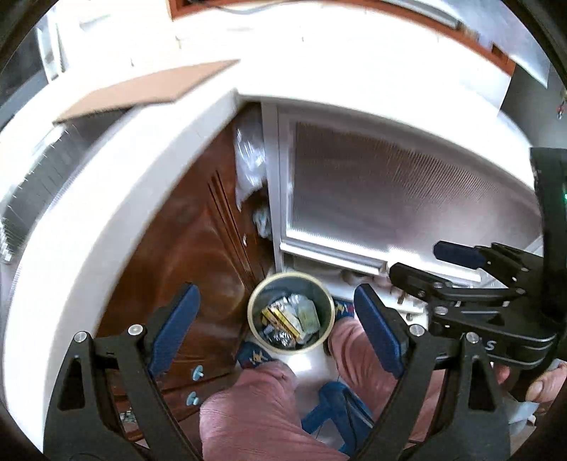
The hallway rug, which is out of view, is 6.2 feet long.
> Checking: how far is the point at <201, 140> from my camera right now?
~7.1 inches
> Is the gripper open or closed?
The gripper is open.
> Pick the farther one: the trash at <292, 319> or the point at <328, 255>.
the trash at <292, 319>
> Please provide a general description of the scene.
The photo shows an indoor area with a white countertop above dark brown wooden cabinetry and a pale ribbed panel. A round container holding assorted refuse stands on the floor below. Black gripper parts with blue pads and a person's pink clothing are visible in the foreground.
> the ribbed white panel at <389, 191> vs the wooden cabinet door at <180, 255>, which is further away
the ribbed white panel
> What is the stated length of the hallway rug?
6.2 feet
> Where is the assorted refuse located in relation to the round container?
Inside the round container
